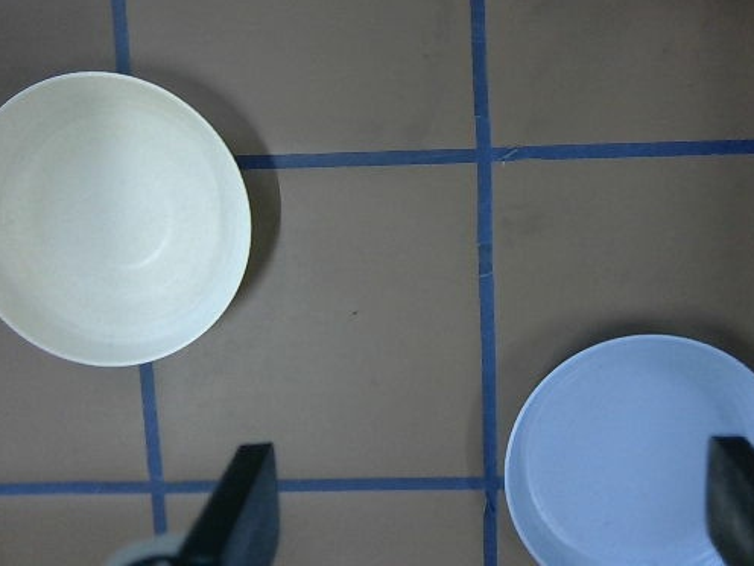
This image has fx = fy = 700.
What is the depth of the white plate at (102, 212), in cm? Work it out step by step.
Actual size ≈ 20.1 cm
Edge pixels: (104, 73), (104, 364)
Size in the image = 364 - 73 = 291 px
Distance = focal length · actual size / size in the image = 700 · 20.1 / 291 = 48.4 cm
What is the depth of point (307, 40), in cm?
47.8
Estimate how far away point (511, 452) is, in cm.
49.8
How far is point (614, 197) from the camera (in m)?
0.486
